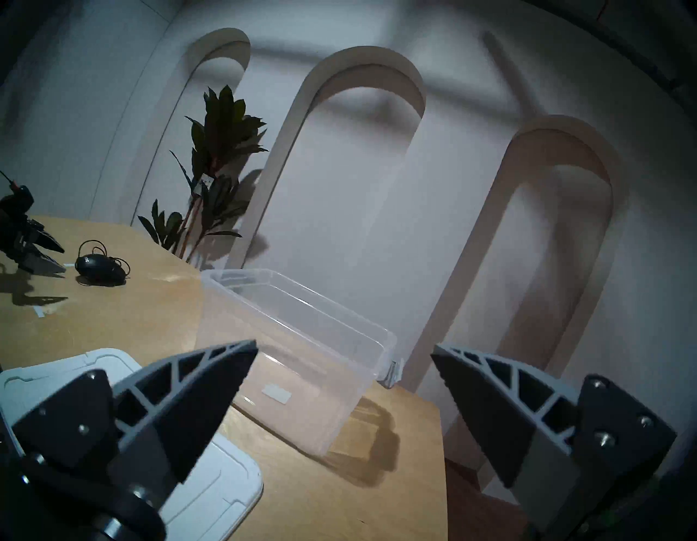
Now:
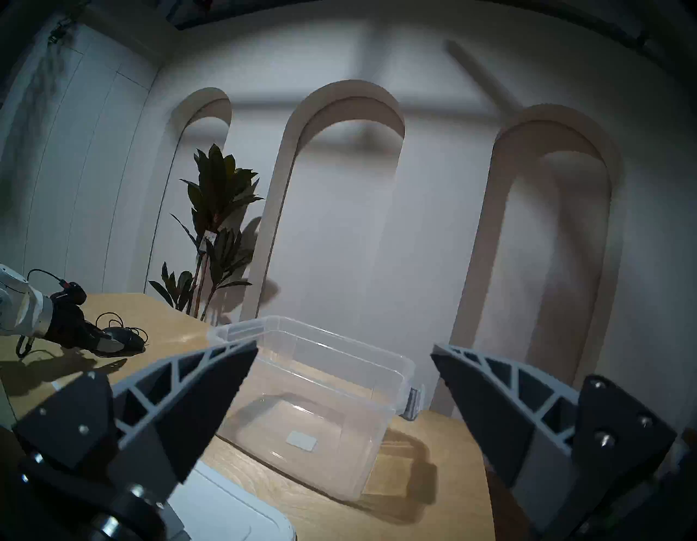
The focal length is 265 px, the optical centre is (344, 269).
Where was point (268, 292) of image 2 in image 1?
[257, 246]
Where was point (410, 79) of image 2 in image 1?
[440, 59]
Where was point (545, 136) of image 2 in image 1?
[560, 147]
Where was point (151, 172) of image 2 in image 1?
[156, 105]
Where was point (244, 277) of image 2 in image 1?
[235, 228]
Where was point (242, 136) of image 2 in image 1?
[256, 83]
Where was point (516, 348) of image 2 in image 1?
[486, 342]
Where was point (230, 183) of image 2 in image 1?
[235, 129]
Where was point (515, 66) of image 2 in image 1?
[546, 72]
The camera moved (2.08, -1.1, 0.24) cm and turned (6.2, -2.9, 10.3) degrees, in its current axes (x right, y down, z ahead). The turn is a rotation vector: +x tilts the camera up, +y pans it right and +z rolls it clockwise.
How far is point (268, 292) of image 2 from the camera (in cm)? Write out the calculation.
In image 1: (257, 246)
Lens distortion: small
With the camera's turn undone = (257, 246) rotated by (-6.2, 2.9, -10.3) degrees = (272, 289)
Parallax in x = 272 − 268 = 4 px, too small to triangulate
Estimated depth ≈ 189.9 cm
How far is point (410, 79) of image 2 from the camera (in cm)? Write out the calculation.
In image 1: (440, 59)
Lens distortion: too large to triangulate
Estimated depth ≈ 148.7 cm
